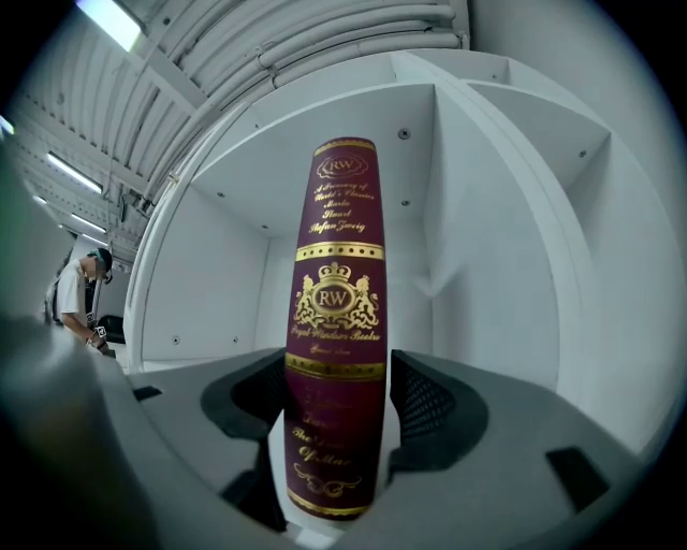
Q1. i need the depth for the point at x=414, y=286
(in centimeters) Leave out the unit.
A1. 26.9

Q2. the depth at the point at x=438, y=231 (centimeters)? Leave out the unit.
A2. 19.6

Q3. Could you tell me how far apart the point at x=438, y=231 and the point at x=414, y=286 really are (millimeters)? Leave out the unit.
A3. 108

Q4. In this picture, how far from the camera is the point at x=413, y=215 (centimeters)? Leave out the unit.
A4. 28.7

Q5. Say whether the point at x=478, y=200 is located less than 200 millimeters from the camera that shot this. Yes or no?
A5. Yes

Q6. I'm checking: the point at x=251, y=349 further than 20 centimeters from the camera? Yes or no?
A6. Yes

